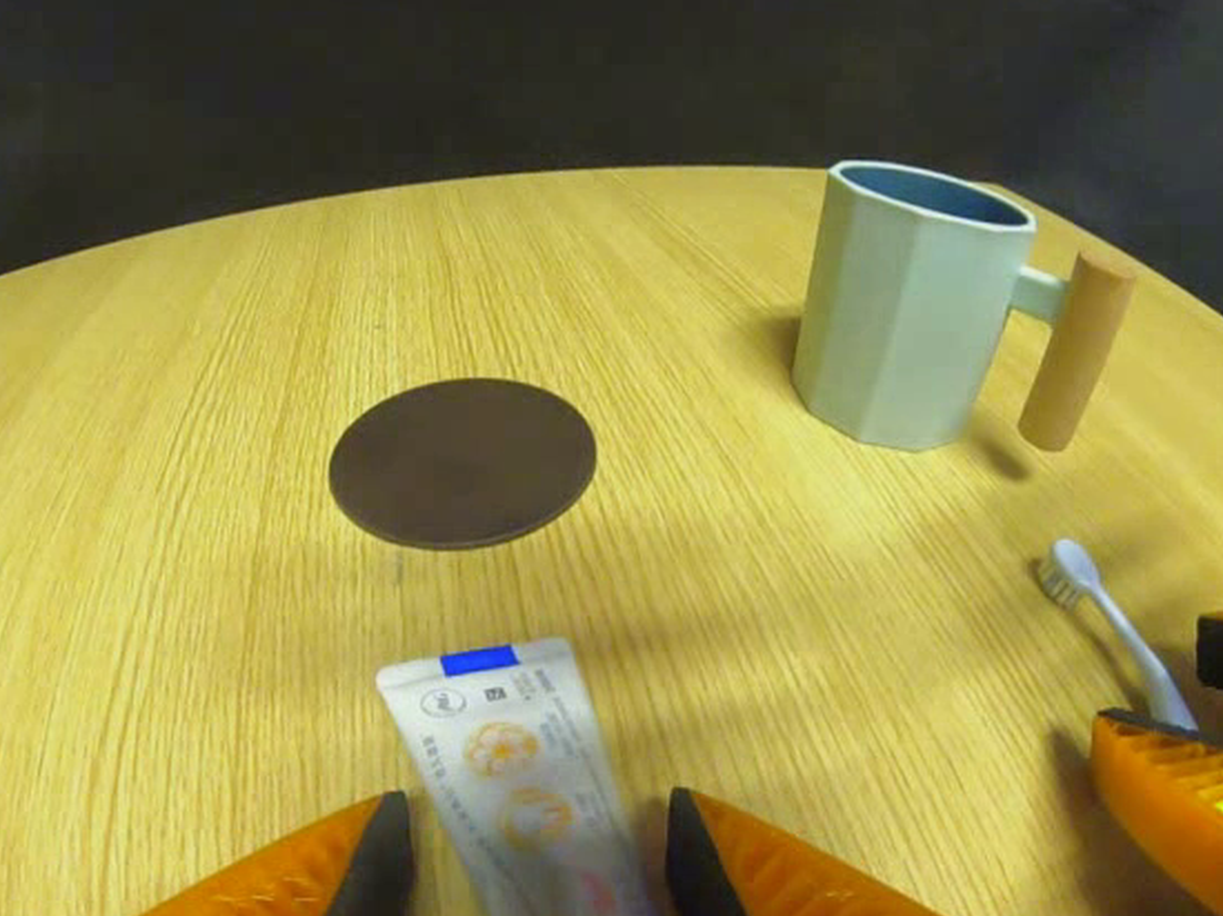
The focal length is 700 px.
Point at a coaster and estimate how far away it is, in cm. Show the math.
Location: (461, 461)
Edge pixels: (330, 464), (597, 464)
Apparent span = 597 - 330 = 267 px
Real span ≈ 8.9 cm
Depth = focal length × real span / apparent span = 700 × 8.9 / 267 = 23.3 cm
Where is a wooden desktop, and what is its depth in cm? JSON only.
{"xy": [50, 579], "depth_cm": 19.5}
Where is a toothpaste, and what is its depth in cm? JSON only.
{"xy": [550, 859], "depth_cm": 12.5}
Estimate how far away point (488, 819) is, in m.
0.13
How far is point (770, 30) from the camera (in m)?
0.39
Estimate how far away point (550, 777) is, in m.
0.14
